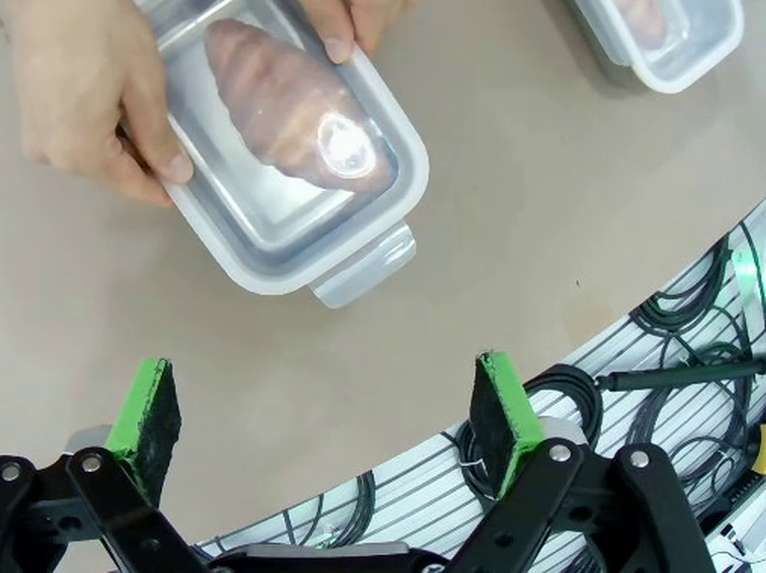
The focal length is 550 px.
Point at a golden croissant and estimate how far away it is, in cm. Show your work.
Pixel: (285, 112)
Edges: (225, 20), (352, 192)
Apparent size = sqrt((352 - 225)**2 + (192 - 20)**2) = 214 px
Real size ~ 13.3 cm
Depth = focal length * real size / apparent size = 550 * 13.3 / 214 = 34.2 cm
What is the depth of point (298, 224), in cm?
36.5
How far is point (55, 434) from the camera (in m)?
0.381
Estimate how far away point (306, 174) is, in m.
0.333
